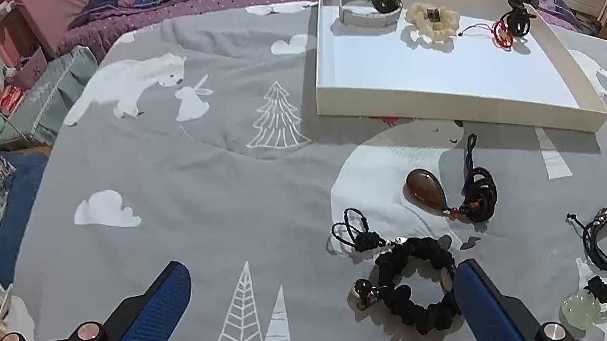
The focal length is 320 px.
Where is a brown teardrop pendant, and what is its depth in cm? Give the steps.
Location: (423, 186)
Endpoints: (410, 172), (447, 210)
Size in pixels = sqrt((447 - 410)**2 + (210 - 172)**2) = 53 px
Actual size ~ 4.0 cm
Depth = focal length * actual size / size in pixels = 320 * 4.0 / 53 = 24.2 cm
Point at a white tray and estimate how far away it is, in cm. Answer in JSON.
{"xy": [373, 73], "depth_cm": 31.1}
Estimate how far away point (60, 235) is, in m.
0.215
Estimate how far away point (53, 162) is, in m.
0.259
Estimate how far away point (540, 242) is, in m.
0.208
